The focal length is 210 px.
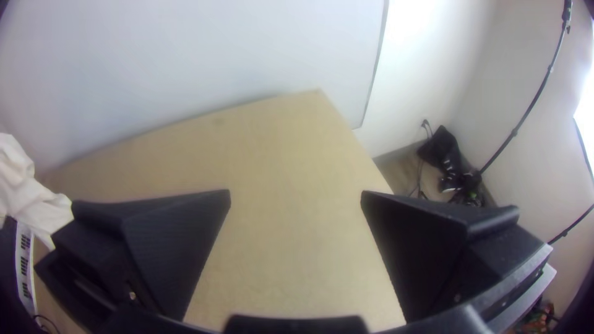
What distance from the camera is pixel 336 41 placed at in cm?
64.9

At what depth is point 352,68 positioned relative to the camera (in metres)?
0.757

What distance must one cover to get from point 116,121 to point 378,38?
0.996 m

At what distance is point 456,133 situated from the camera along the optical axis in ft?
4.441

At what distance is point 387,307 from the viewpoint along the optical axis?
0.248 meters

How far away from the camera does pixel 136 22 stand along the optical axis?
377 millimetres

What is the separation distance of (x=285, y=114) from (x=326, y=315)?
18.26 inches

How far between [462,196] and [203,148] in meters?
1.617

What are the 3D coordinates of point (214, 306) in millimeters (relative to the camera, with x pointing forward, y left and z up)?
(254, 138, -274)

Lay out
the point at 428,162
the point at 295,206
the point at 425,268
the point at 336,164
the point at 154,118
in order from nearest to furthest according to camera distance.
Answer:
the point at 425,268
the point at 295,206
the point at 336,164
the point at 154,118
the point at 428,162

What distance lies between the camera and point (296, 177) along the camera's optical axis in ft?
1.397

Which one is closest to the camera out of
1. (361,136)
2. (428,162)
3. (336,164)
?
(336,164)

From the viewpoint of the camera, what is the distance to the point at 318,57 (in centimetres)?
67.8

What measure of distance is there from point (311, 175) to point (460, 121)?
59.95 inches

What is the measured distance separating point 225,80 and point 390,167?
127.9cm

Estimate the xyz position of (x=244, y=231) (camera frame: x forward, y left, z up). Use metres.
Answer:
(0.351, 0.096, -0.160)

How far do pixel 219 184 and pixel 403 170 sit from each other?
1390 mm

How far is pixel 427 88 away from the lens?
1003 mm

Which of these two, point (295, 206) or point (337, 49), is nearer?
point (295, 206)

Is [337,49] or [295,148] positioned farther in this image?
[337,49]

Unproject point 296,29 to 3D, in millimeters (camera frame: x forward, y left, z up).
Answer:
(577, 3, 339)

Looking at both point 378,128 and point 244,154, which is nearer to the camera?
point 244,154

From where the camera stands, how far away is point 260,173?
433 millimetres
